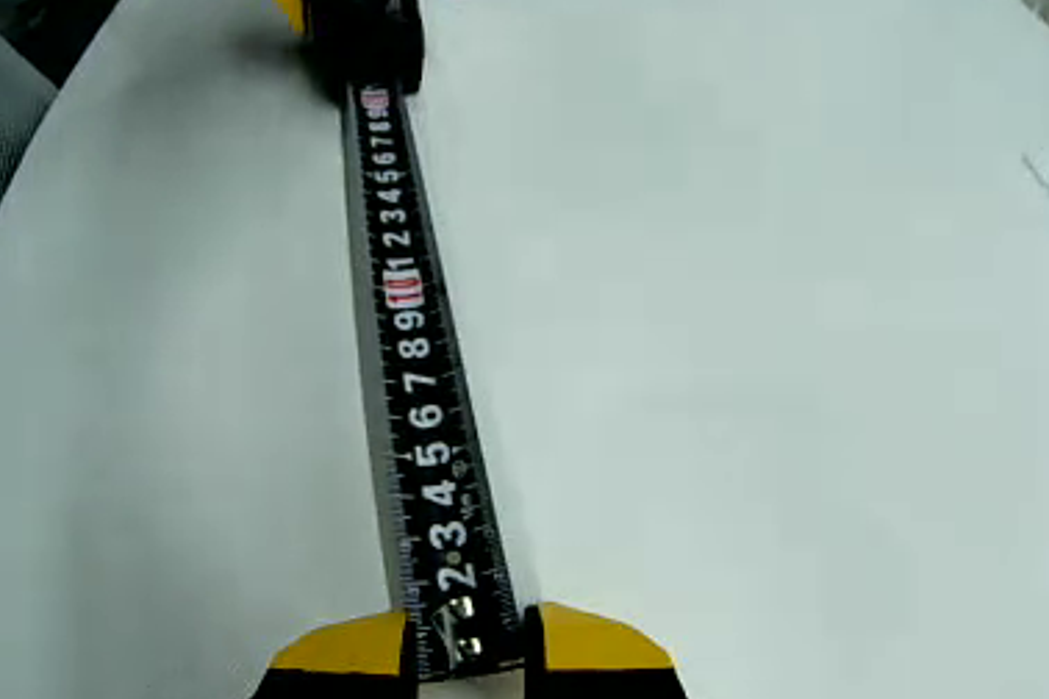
1. What would you say the width of the tape measure seen at x=439, y=517 is?
2.5 cm
2. At what distance from the camera does the tape measure seen at x=439, y=517 appear?
12.9 cm
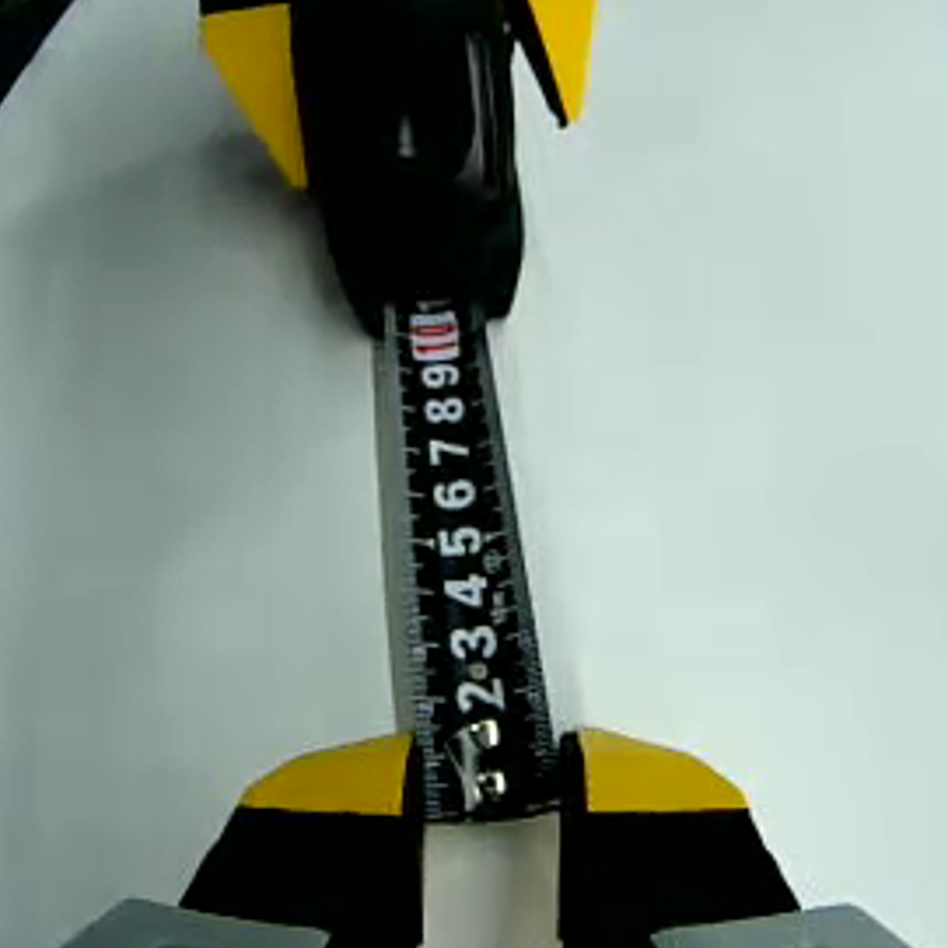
3. At what distance from the camera does the tape measure seen at x=480, y=722 appear?
11.7 cm
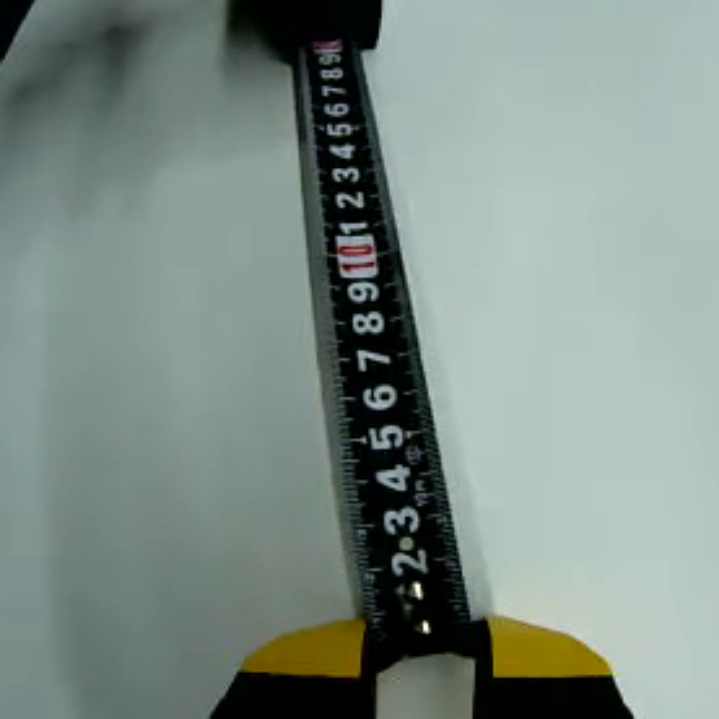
4. At what distance from the camera does the tape measure seen at x=395, y=497 appear?
11.6 cm
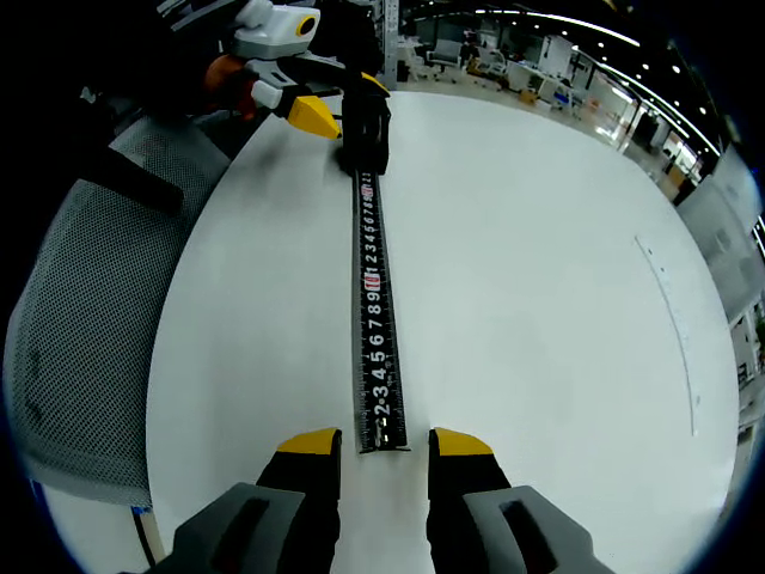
5. At what distance from the camera does the tape measure seen at x=380, y=421 appear?
12.4 cm
